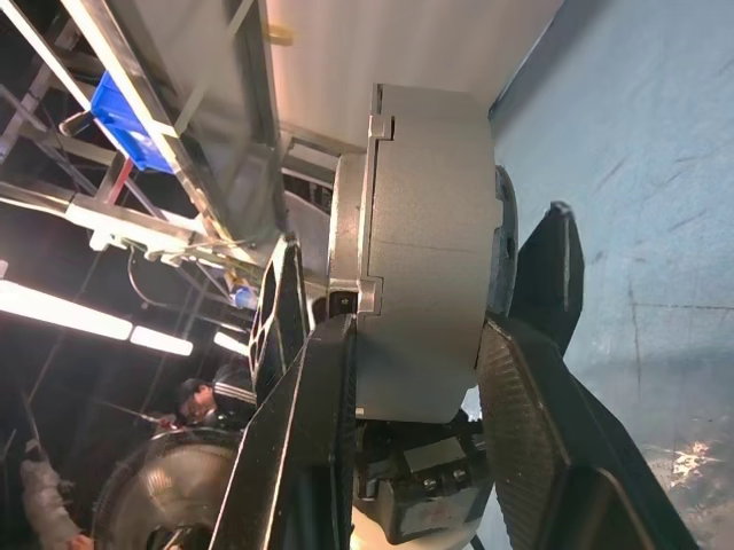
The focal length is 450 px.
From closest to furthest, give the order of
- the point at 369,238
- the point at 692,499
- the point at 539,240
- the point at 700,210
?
the point at 369,238, the point at 539,240, the point at 692,499, the point at 700,210

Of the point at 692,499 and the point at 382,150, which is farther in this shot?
the point at 692,499

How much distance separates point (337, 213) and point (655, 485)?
77mm

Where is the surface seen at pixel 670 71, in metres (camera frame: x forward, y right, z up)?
(0.313, 0.218, 0.144)

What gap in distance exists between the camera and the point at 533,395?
0.069 meters

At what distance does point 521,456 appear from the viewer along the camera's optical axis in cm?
7.0

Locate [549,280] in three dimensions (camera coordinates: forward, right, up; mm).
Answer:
(122, 51, -1)

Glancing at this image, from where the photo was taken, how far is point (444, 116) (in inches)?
3.96

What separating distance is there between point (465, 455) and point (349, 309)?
62 millimetres

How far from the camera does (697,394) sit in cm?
21.0

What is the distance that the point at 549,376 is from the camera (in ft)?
0.234

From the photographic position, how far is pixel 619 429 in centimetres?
6.6

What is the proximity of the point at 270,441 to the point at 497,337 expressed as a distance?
4.5cm

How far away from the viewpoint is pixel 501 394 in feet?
0.261

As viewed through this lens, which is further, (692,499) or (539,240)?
(692,499)

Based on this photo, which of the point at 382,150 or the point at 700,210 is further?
the point at 700,210

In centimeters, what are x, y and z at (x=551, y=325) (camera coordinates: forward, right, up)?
(12.2, 5.2, -1.4)

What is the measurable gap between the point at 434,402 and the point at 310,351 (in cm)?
4.0

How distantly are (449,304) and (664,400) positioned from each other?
202 millimetres

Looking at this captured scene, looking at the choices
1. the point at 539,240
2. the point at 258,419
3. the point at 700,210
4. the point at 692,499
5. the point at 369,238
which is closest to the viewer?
the point at 258,419

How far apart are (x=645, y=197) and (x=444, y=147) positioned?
0.265 meters

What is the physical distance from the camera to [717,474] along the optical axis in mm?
189

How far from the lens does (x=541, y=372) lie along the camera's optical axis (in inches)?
2.83
